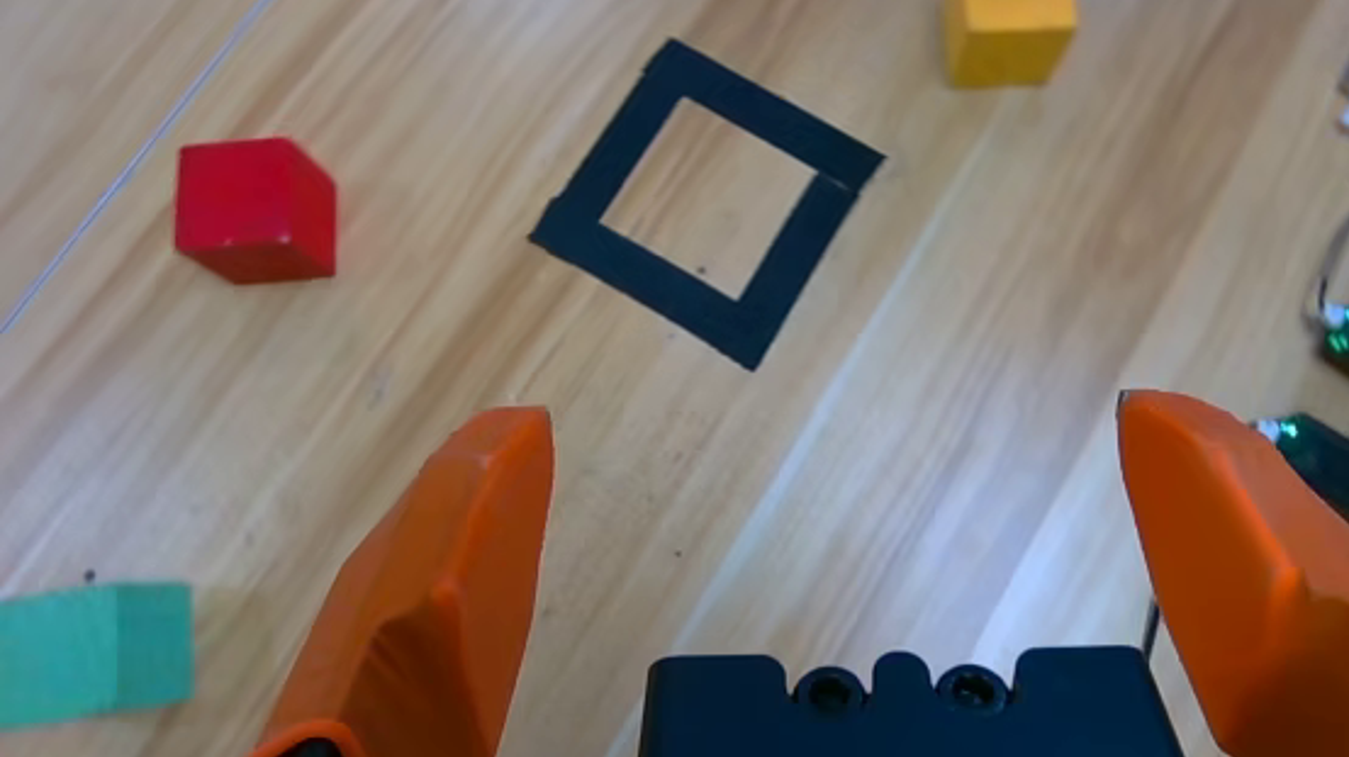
Prompt: Figure out whether the yellow cube at (1011,8) or the green cube at (96,651) is nearer the camera. Answer in a sentence.
Response: It's the green cube.

Prompt: Figure out whether the red cube at (256,210) or the black tape square is nearer the camera. Answer in a sentence.
Response: It's the red cube.

Prompt: will need to grip the black tape square, how wide is it
A rough figure will do. Tell me briefly.
Response: Something like 10cm.

